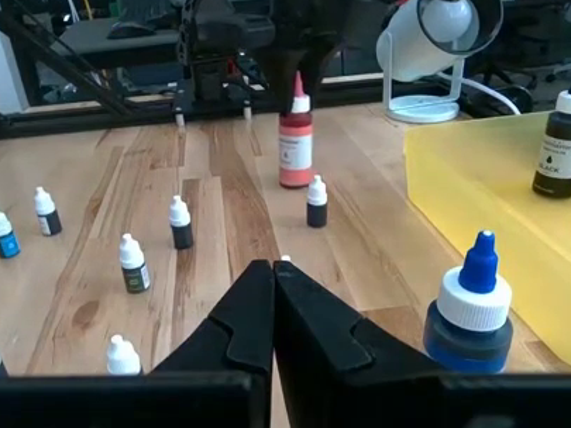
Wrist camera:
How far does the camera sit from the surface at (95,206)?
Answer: Depth: 478mm.
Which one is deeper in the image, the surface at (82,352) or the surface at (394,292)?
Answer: Farther: the surface at (394,292)
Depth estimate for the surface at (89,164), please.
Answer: The camera is 581mm from the surface at (89,164).
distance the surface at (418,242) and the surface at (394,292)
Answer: My estimate is 71mm.
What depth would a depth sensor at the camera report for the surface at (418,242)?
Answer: Maybe 404mm.
